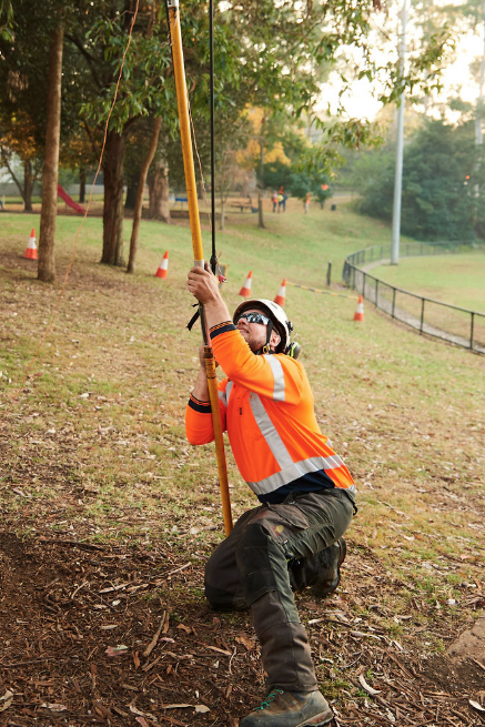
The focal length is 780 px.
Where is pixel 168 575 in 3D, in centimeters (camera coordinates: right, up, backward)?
(-41, -116, -439)

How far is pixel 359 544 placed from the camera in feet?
17.3

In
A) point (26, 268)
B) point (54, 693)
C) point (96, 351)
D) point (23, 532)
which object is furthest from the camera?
point (26, 268)

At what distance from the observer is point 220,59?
8304mm

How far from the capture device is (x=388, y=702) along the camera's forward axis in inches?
137

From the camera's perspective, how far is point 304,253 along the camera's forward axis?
35.5 metres

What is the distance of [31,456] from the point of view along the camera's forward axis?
6070mm

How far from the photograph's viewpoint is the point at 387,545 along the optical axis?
5328 mm

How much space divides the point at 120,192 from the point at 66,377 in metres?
9.13

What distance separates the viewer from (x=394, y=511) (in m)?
6.14

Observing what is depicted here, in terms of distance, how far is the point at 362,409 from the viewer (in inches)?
380

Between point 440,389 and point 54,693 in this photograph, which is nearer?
point 54,693

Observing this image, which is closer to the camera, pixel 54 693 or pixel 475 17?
pixel 54 693

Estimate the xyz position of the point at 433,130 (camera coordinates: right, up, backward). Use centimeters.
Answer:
(1258, 1536, -5042)

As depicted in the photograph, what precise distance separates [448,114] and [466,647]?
52715 mm

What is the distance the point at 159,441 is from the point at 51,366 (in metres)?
2.33

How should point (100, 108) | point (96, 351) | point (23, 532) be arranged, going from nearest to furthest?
1. point (23, 532)
2. point (96, 351)
3. point (100, 108)

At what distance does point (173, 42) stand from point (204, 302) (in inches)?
52.6

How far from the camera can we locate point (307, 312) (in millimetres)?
17342

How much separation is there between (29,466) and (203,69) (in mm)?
10382

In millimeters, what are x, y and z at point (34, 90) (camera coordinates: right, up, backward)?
(-3893, 5116, -14269)

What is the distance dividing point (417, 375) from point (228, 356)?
9367mm
